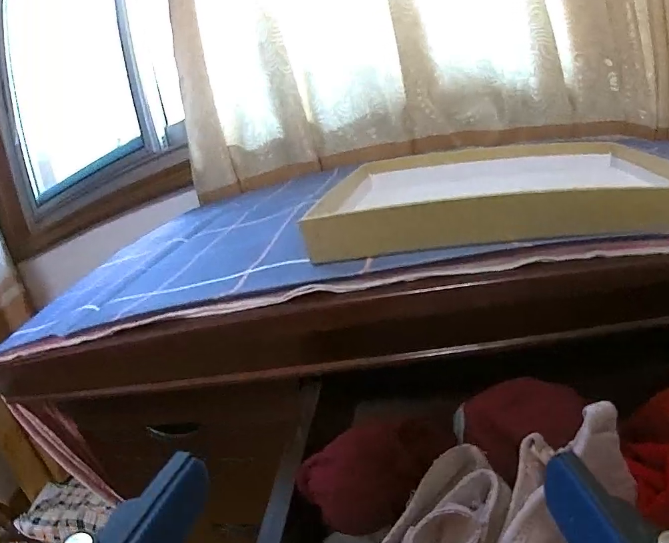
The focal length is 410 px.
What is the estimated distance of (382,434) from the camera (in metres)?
0.188

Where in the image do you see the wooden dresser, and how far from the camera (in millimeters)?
[358, 323], 221 millimeters

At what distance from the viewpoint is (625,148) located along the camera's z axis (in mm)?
356

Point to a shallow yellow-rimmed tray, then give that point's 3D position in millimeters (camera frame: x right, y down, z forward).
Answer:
(519, 216), at (105, -35, 218)

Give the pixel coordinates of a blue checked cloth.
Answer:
[199, 256]

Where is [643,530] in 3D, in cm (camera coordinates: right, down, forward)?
(6.3, 5.0, 5.2)

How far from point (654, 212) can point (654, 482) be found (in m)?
0.157

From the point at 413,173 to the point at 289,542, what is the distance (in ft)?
1.310

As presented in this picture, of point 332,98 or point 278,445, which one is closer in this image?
point 278,445

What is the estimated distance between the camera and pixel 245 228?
0.447 meters

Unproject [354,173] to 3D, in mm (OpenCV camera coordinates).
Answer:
(20, -105, 428)

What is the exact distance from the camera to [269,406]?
0.985 ft

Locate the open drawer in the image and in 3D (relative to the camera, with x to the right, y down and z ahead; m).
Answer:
(266,524), at (-0.035, 0.119, 0.166)

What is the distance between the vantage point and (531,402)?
0.225 metres

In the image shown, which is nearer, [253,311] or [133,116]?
[253,311]

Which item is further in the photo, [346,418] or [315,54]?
[315,54]

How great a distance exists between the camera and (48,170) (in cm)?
100.8

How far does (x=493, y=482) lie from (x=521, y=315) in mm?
98

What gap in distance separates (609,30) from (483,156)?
470 millimetres

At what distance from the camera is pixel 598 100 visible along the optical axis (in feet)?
1.984

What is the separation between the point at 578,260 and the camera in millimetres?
192
